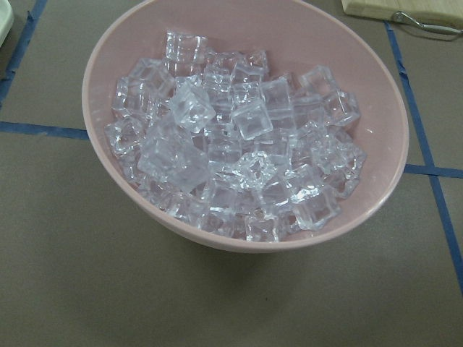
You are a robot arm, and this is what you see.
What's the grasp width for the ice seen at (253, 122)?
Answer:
The ice seen at (253, 122) measures 24 mm across.
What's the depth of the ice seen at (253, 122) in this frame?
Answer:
From the viewpoint of this photo, the ice seen at (253, 122) is 237 mm away.
